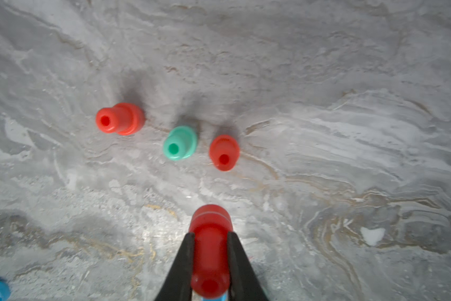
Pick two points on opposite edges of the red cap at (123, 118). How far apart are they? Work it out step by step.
Actual span ≈ 3.9 cm
Edge pixels: (98, 127), (143, 112)
Span in pixels = √((143 − 98)² + (127 − 112)²) = 47 px
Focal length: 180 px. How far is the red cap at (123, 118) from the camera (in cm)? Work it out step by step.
Distance from the camera = focal length × actual span / span in pixels = 180 × 3.9 / 47 = 14.9 cm
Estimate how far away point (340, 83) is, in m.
0.153
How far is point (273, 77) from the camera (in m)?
0.155
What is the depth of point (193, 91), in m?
0.161
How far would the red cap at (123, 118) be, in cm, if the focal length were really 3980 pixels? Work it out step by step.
Distance from the camera = focal length × actual span / span in pixels = 3980 × 3.9 / 47 = 330.3 cm
